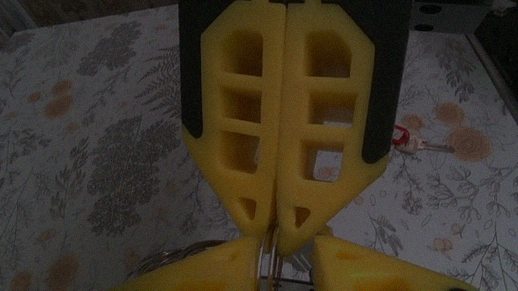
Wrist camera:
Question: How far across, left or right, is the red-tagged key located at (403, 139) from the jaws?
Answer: 0.118 m to the right.

